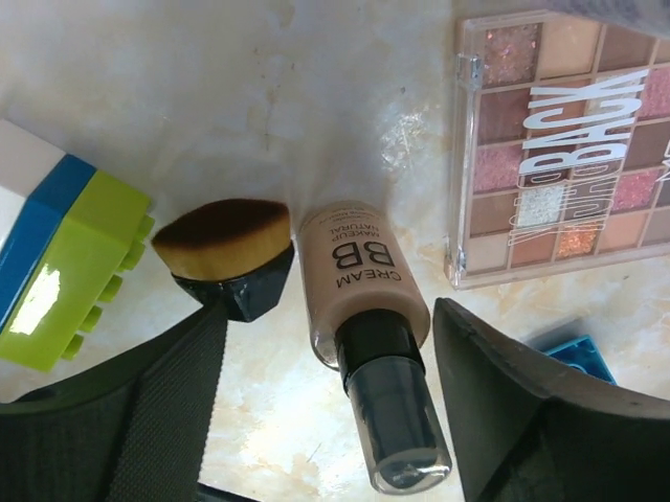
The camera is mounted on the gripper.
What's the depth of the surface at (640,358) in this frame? 0.250 m
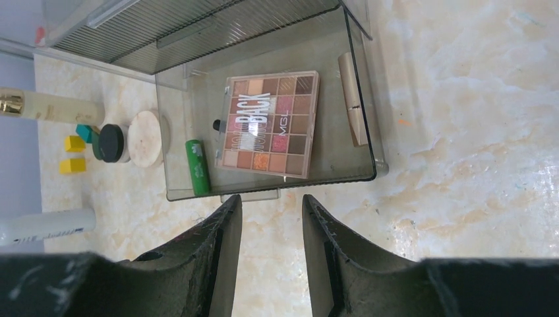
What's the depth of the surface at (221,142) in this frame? 0.314 m
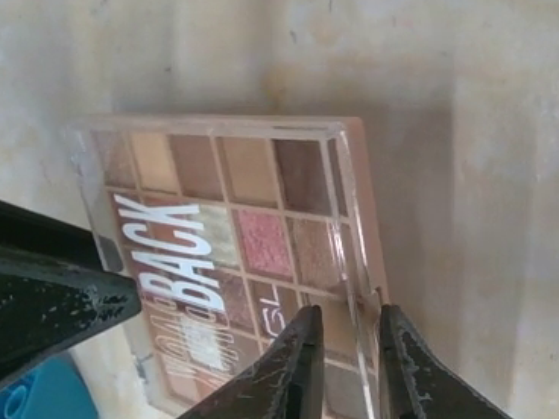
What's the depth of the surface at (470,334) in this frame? 0.170 m
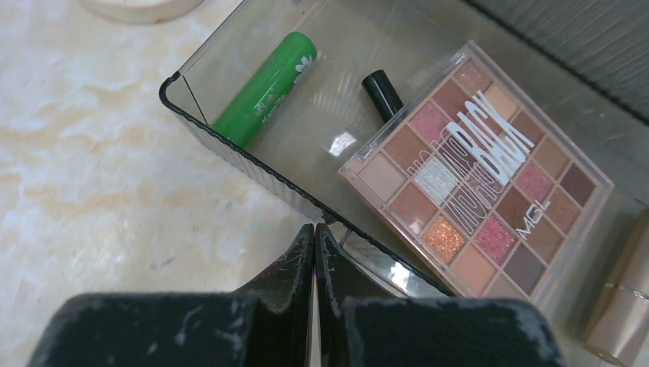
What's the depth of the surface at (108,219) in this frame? 0.160 m
